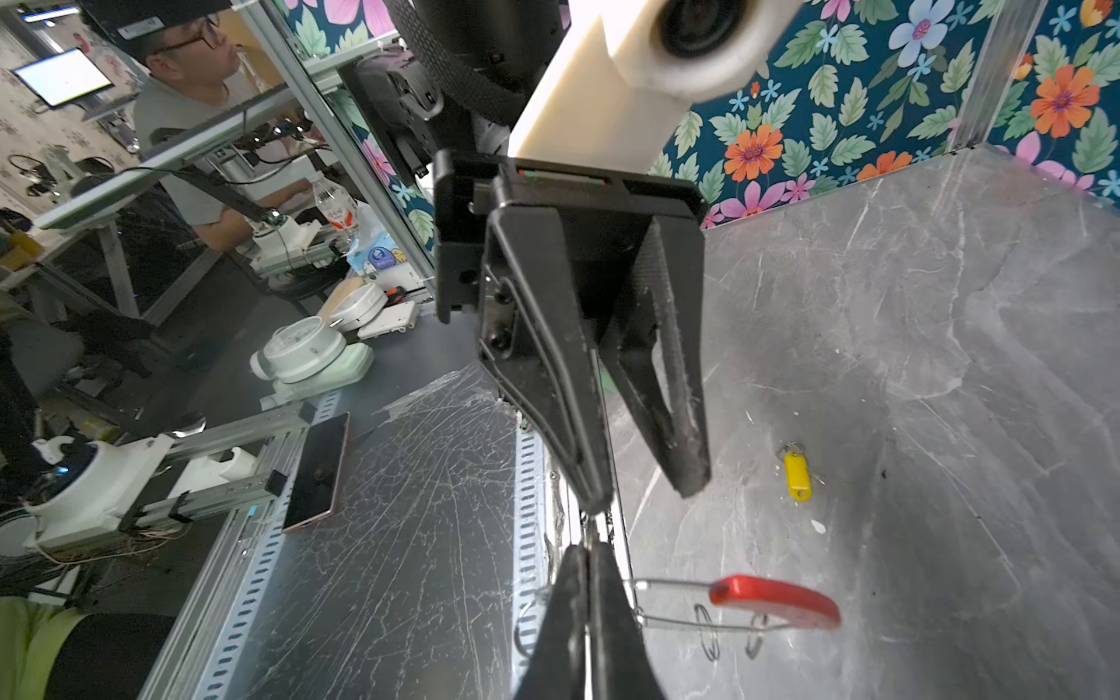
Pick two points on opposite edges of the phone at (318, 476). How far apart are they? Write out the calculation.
Actual size: about 15.7 cm
Edges: (306, 525), (334, 417)
Size in the image = sqrt((334 - 306)^2 + (525 - 417)^2) = 112 px
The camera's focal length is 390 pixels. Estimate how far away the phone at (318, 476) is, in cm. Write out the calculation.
Depth = focal length * actual size / size in the image = 390 * 15.7 / 112 = 54.7 cm
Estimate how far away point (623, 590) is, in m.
0.076
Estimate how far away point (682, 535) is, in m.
0.414
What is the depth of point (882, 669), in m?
0.313
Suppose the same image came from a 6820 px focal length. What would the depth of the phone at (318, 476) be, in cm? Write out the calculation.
Depth = focal length * actual size / size in the image = 6820 * 15.7 / 112 = 956.0 cm
